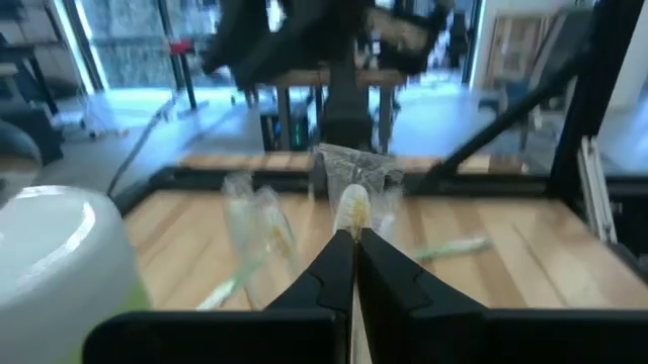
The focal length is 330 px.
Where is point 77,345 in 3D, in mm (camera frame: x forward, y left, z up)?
(119, 91, -59)

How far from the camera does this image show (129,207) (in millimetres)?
559

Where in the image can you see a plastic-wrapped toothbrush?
(353, 206)

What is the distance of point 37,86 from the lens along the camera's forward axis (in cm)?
343.7

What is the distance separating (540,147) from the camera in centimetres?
251.7

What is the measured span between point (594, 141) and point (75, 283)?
620 millimetres

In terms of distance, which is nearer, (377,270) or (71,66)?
(377,270)

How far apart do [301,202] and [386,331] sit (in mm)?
499

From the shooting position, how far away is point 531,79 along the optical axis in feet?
6.676

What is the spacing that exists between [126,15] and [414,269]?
213.55 inches

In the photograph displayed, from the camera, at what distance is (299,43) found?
0.577ft

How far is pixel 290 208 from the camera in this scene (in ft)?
1.798

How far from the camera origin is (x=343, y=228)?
0.106 metres

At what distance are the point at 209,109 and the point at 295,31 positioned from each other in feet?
14.551

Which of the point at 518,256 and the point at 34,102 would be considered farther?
the point at 34,102

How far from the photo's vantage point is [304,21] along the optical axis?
17.1 cm

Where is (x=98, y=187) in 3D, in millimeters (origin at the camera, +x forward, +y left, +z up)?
(2545, 1782, -19)

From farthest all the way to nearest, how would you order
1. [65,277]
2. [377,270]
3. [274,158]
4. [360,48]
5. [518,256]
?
[274,158] > [518,256] > [360,48] > [65,277] > [377,270]
